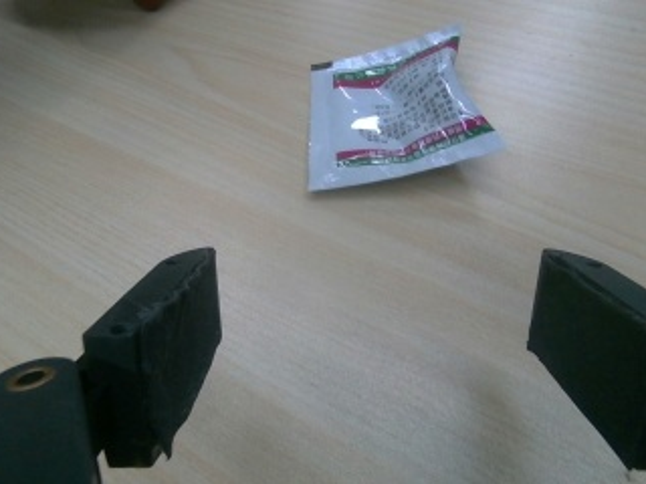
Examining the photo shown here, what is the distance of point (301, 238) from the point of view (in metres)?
0.153

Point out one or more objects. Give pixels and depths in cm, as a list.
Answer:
- sachet (396, 109): 17.7 cm

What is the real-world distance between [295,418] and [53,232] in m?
0.113

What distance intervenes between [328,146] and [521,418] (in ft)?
0.377

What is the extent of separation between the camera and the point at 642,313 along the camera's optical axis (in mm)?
67

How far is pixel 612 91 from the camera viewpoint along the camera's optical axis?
18.4 centimetres

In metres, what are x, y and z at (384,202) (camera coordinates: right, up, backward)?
(0.022, 0.014, -0.159)

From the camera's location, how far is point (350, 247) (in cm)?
14.9

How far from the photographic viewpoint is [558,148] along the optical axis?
16.8cm

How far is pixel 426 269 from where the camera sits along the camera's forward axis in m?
0.142

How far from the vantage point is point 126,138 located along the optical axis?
18.9 cm

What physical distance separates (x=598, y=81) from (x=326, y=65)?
12.2cm

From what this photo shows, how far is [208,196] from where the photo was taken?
0.167 meters

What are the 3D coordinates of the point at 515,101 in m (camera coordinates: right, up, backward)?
(0.082, 0.060, -0.185)

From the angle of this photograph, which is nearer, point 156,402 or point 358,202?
point 156,402

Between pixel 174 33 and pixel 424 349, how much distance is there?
0.687 feet

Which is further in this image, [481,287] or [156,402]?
[481,287]

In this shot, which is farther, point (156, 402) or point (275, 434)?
point (275, 434)
